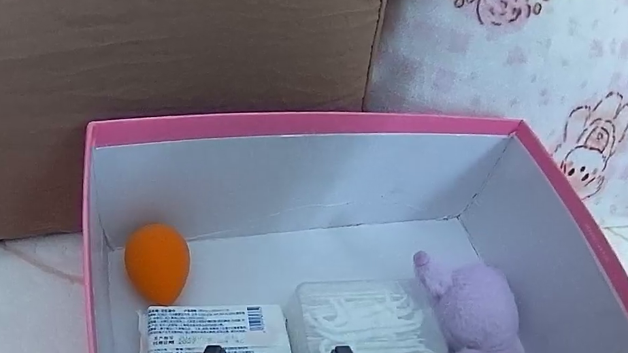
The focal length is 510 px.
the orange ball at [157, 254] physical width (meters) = 0.038
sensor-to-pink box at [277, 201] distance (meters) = 0.329
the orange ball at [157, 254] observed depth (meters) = 0.291
